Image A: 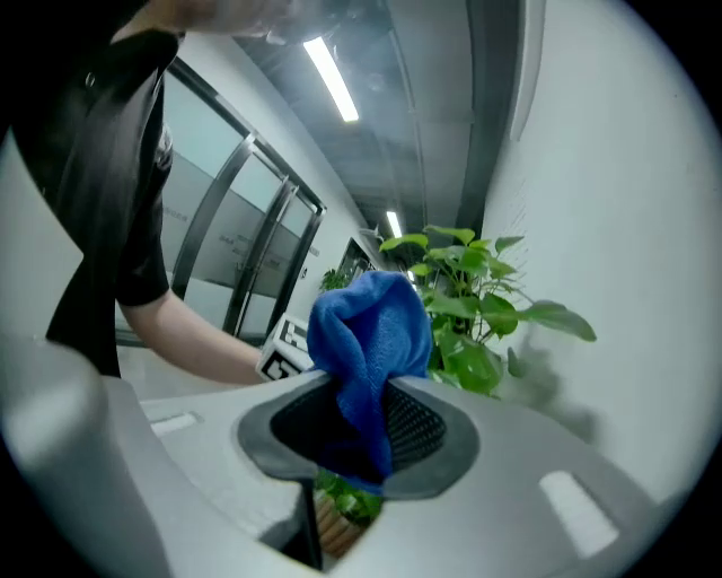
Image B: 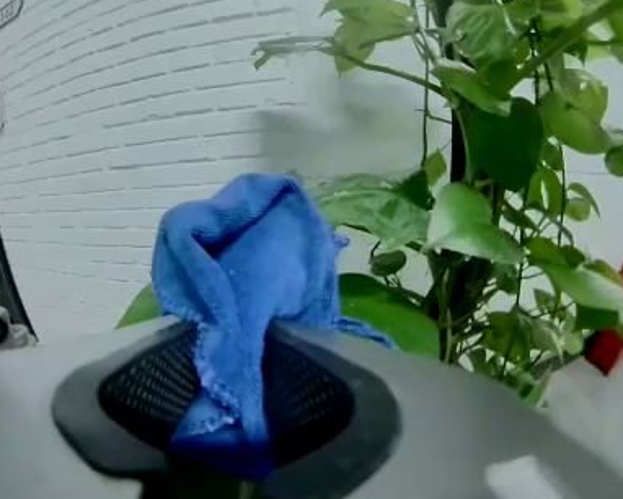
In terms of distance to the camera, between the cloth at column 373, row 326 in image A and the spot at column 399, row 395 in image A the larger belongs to the cloth at column 373, row 326 in image A.
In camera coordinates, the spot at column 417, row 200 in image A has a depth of 2.93 metres.
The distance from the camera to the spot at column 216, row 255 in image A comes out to 1.64 metres.
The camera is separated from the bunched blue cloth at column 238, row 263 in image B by 0.10 metres.
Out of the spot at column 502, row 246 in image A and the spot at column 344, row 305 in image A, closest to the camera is the spot at column 344, row 305 in image A.
